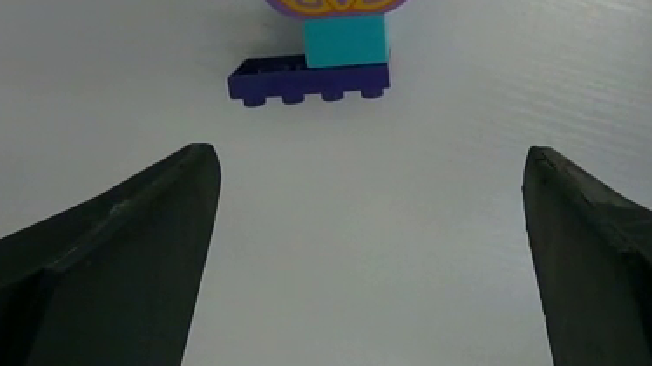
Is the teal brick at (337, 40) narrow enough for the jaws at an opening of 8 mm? no
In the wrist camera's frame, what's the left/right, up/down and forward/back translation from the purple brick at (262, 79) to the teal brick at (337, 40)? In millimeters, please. right 30 mm; up 15 mm; back 4 mm
